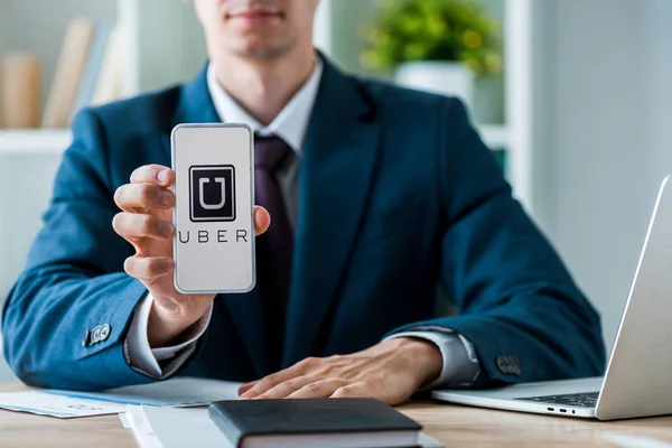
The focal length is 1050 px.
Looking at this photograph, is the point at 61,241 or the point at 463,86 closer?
the point at 61,241

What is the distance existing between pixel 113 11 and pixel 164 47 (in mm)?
331

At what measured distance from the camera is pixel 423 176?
72.4 inches

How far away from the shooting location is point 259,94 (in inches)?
73.7

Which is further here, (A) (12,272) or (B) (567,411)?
(A) (12,272)

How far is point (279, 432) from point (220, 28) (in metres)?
1.12

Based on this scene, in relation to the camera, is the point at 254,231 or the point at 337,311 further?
the point at 337,311

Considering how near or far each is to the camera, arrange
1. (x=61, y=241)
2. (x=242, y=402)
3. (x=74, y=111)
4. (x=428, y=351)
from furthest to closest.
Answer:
(x=74, y=111), (x=61, y=241), (x=428, y=351), (x=242, y=402)

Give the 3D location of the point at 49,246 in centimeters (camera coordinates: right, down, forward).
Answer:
(-43, 3, 158)

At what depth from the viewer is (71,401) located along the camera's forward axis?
124 centimetres

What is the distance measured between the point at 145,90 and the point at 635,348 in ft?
6.52

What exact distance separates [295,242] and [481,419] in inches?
28.2

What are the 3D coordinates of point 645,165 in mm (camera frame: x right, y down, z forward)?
(932, -177, 3148)

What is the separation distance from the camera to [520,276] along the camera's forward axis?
1.65 metres

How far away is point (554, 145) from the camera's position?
10.0ft

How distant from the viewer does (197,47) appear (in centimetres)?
284

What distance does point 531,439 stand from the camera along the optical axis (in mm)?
972

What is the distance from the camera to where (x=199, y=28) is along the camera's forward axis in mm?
2844

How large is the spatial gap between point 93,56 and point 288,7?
1.11m

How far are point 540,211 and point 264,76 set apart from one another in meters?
1.40

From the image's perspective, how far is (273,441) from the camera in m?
0.84

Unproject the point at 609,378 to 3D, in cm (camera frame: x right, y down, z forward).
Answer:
(27, 15, 102)

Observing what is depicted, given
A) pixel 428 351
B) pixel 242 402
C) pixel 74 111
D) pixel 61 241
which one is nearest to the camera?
pixel 242 402
